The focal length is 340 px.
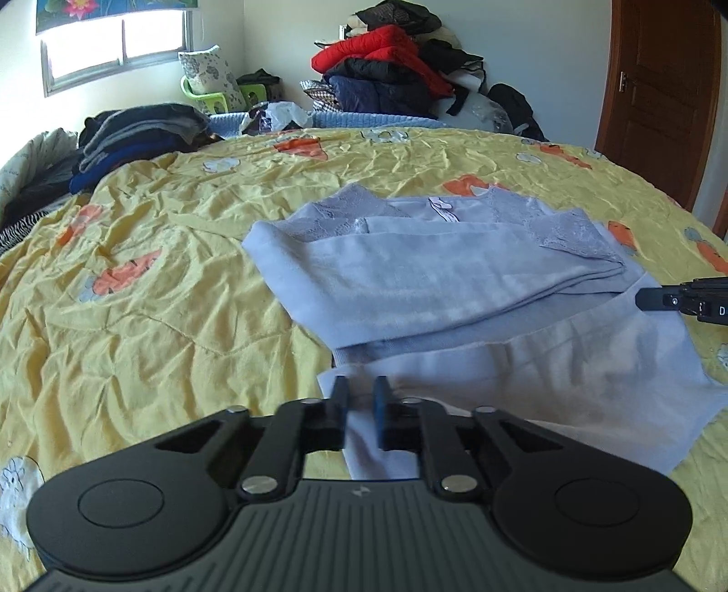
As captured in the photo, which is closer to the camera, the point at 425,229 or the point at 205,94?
the point at 425,229

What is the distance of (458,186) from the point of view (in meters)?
0.410

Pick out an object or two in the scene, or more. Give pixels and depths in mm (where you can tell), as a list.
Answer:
- cushion (211, 86): 1582 mm
- yellow bedspread (159, 297): 235 mm
- wooden door (660, 91)

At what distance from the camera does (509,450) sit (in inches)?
2.66

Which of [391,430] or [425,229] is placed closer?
[391,430]

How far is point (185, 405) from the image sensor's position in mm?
167

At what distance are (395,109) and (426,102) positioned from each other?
183 mm

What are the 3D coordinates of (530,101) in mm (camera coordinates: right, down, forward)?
(1036, -1227, 1629)

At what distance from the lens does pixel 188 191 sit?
0.390 metres

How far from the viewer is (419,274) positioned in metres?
0.247

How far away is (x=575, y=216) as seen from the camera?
29.6 centimetres

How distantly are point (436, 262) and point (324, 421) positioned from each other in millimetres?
193

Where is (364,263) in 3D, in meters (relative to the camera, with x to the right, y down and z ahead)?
(0.003, -0.028, 0.248)

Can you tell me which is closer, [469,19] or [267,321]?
[267,321]

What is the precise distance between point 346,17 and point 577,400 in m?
2.505

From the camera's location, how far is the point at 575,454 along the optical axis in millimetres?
61

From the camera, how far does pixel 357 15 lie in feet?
4.441

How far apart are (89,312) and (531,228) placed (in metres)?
0.413
